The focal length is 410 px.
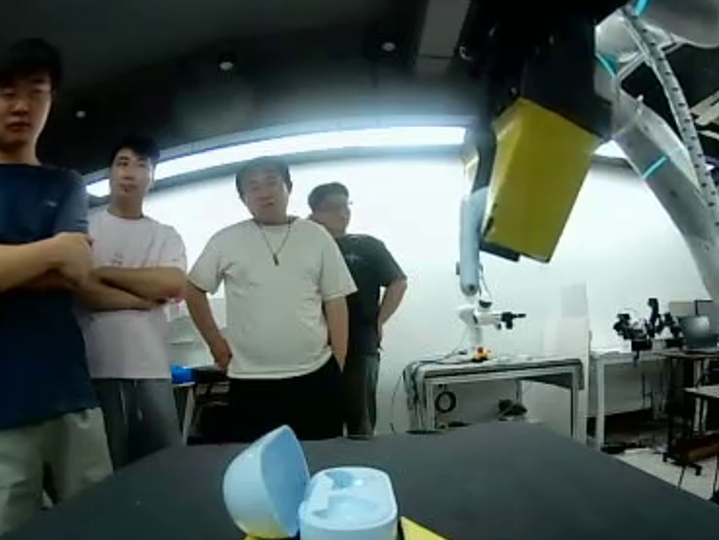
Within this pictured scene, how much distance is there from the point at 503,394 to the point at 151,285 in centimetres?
262.6

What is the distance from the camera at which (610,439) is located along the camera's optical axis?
2.696 metres

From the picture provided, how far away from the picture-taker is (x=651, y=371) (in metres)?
2.942

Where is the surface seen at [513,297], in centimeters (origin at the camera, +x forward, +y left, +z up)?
(301.9, -118.1, -17.2)

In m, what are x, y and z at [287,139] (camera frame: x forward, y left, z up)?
(3.060, 0.542, 1.033)

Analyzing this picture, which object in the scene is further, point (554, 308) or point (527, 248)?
point (554, 308)

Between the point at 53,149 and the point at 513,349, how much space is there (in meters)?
4.709

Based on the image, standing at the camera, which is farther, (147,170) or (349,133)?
(349,133)

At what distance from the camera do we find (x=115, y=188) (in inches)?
45.84

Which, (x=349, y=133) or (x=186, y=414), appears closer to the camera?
(x=186, y=414)

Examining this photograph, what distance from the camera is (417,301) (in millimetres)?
3068

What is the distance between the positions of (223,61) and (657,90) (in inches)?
158.80

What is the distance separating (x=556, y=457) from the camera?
44.1 cm

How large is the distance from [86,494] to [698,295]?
177.51 inches

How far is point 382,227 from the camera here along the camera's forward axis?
3.229 metres

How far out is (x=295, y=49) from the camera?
305.3cm

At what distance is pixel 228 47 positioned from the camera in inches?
114.82

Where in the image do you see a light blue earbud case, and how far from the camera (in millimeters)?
(322,529), 78 millimeters
